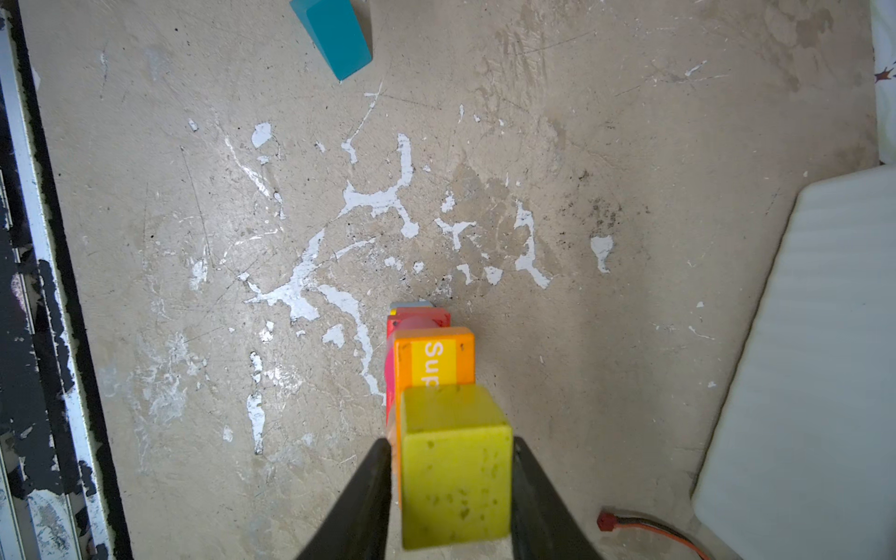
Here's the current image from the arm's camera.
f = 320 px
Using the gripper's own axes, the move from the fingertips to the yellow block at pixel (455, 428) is 0.1 in to the right, 0.8 in up and 0.3 in back.
